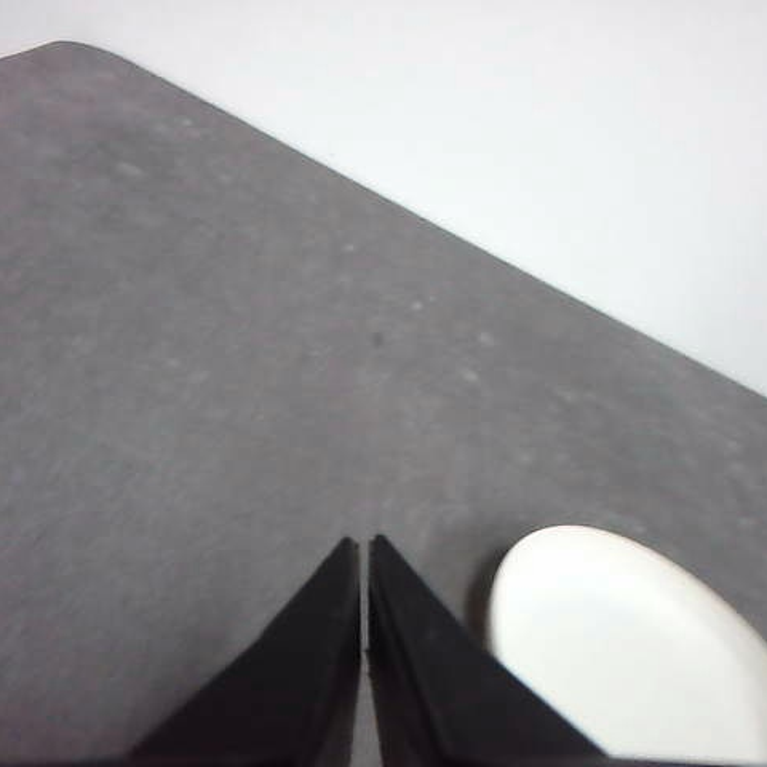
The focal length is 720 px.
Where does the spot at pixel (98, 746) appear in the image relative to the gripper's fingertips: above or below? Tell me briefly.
In the image, the spot at pixel (98, 746) is below the gripper's fingertips.

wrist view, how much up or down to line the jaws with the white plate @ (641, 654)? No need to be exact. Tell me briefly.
Around 19 cm down, I think.

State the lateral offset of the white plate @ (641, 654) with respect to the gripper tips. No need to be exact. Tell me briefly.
Best guess: 14 cm to the right.

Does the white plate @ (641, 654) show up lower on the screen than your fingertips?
Yes.

